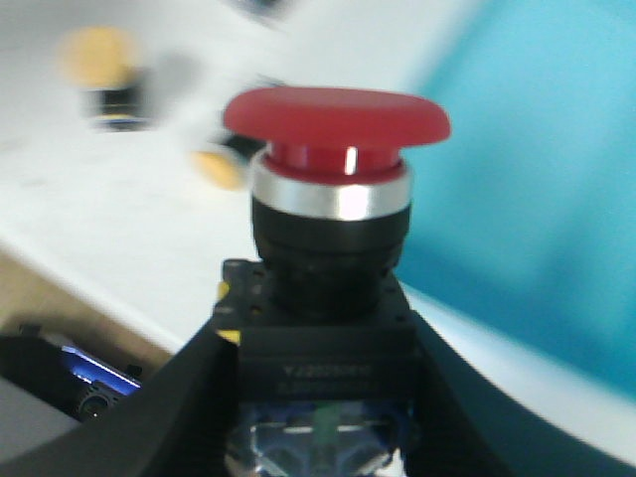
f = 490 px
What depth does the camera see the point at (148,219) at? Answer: 33.9 cm
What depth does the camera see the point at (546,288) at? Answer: 35.5 cm
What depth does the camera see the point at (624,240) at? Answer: 37.0 cm
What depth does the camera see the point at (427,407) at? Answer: 8.7 cm
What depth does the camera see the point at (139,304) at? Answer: 33.0 cm
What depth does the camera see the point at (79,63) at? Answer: 29.1 cm
